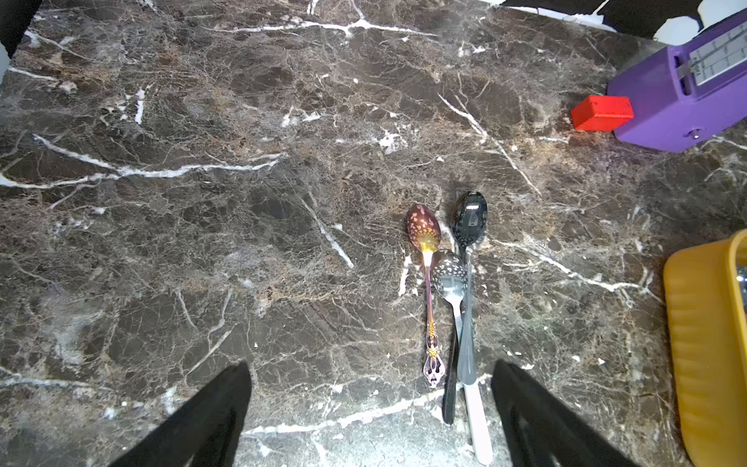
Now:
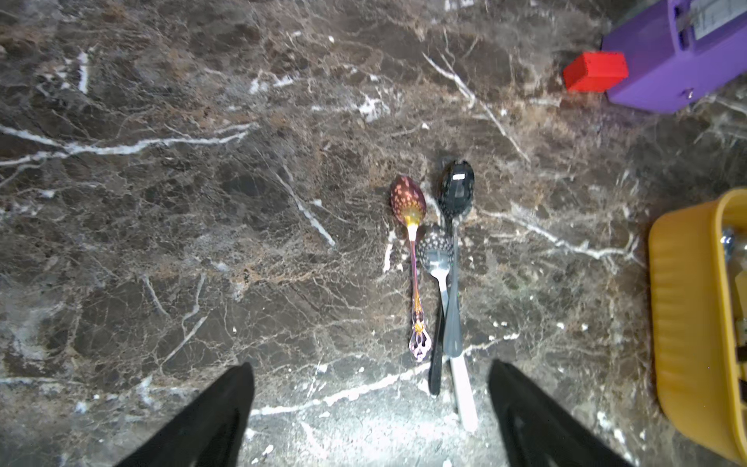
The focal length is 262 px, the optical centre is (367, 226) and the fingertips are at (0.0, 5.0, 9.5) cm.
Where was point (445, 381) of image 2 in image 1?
[459, 410]
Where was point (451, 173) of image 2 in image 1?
[465, 203]
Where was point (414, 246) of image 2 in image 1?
[429, 271]
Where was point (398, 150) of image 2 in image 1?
[415, 180]
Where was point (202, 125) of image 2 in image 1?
[238, 153]
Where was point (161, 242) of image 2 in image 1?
[194, 258]
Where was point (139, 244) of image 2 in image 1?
[174, 259]
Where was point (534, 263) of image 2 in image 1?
[548, 293]
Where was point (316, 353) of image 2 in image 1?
[332, 373]
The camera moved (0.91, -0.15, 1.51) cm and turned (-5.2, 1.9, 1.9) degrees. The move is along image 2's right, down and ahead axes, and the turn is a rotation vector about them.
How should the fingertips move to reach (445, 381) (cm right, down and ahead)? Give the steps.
In image 1: (459, 410)
Lens distortion: small
Without the rotation = (459, 410) rotated by (5.2, -1.9, -1.9) degrees = (450, 372)
Disparity in y = 372 - 381 = -9 px, too small to triangulate
Depth by eye ≈ 24.5 cm
Right of the camera ≈ 7.4 cm
Down from the camera ≈ 13.6 cm
Offset = (right, down, depth) - fingertips = (7.4, 13.6, 24.5) - (0.0, 5.0, 9.5) = (7.4, 8.6, 15.0) cm
Would closing now pinch that exact spot? no
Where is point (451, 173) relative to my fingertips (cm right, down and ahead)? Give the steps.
In image 1: (465, 203)
Lens distortion: small
Without the rotation = (465, 203) rotated by (5.2, -1.9, -1.9) degrees = (455, 176)
Disparity in x = 455 - 451 = 4 px, too small to triangulate
Depth by eye ≈ 25.4 cm
Right of the camera ≈ 8.2 cm
Down from the camera ≈ -4.9 cm
Offset = (right, down, depth) - fingertips = (8.2, -4.9, 25.4) - (0.0, 5.0, 9.5) = (8.2, -9.9, 15.9) cm
Would closing now pinch that exact spot? no
